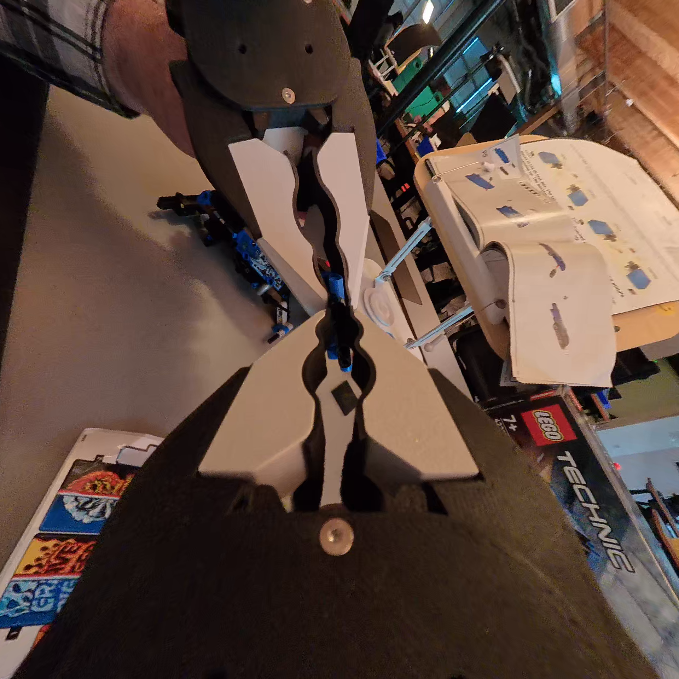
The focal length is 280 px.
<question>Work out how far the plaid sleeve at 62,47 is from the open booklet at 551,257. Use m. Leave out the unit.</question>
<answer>0.408</answer>
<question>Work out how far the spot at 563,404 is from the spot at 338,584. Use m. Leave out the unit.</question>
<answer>0.267</answer>
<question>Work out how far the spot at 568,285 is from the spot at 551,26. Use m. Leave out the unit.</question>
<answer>6.798</answer>
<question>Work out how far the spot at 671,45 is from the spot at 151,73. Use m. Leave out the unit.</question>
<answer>6.041</answer>
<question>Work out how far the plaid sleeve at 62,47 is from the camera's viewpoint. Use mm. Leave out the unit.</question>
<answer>165</answer>
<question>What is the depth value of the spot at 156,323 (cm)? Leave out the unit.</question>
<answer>21.9</answer>
